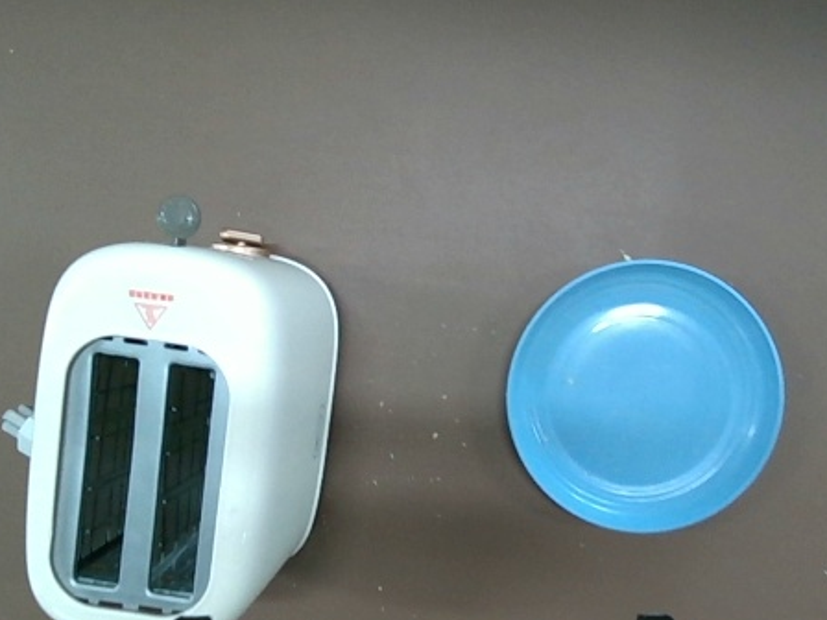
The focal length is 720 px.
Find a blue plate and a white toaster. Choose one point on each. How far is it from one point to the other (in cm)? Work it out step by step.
Blue plate: at (645, 379), depth: about 53.2 cm
White toaster: at (174, 436), depth: about 39.8 cm
Offset across the image: about 29.6 cm
Depth offset = 53.2 - 39.8 = 13.4 cm
Straight-line distance = sqrt(offset across the image^2 + depth offset^2) = sqrt(29.6^2 + 13.4^2) = 32.5 cm
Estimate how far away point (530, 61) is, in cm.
51.9
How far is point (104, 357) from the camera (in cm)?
38.7
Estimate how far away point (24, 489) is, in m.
0.552
